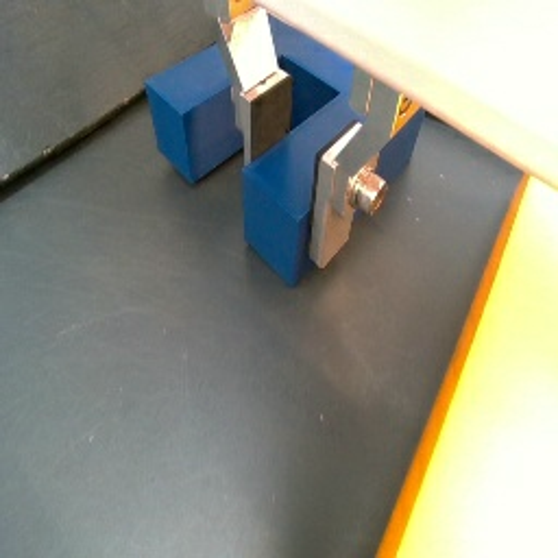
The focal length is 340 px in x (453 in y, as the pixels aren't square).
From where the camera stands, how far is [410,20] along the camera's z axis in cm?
6.5

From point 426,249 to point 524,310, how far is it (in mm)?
66

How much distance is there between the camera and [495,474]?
71mm

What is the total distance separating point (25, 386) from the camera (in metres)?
0.12

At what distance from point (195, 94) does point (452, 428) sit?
16.5 cm

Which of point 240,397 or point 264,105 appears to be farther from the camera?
point 264,105

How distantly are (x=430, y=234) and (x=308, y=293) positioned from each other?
6.5 cm

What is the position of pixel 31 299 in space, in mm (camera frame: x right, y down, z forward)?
(-102, 6, 144)

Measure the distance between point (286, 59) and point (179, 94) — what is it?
0.07 meters

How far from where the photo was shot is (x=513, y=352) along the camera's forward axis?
0.09 metres

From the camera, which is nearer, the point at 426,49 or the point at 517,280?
the point at 426,49

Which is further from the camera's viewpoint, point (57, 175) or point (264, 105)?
point (57, 175)

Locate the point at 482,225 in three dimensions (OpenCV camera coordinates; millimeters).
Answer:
(102, -20, 164)

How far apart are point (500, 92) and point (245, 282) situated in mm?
106

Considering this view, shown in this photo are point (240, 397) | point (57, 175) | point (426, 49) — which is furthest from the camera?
point (57, 175)

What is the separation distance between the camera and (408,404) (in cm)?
11.8

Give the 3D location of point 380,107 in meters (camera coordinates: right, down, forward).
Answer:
(0.032, -0.039, 0.102)

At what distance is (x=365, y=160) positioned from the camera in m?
0.12

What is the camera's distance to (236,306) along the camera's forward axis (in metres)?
0.14

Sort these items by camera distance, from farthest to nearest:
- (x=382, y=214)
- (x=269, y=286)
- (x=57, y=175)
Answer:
(x=57, y=175) → (x=382, y=214) → (x=269, y=286)

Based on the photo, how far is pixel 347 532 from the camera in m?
0.10

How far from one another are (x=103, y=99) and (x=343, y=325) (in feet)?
0.58

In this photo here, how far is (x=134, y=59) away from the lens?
0.22m
